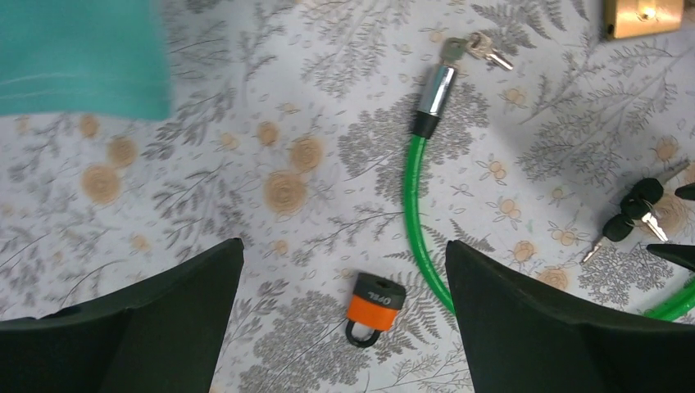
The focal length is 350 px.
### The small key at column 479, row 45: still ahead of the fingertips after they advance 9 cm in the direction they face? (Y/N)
Y.

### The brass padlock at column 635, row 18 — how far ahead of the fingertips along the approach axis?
~18.9 cm.

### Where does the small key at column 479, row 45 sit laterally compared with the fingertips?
10.8 cm to the right.

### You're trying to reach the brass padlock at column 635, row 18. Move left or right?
Right.

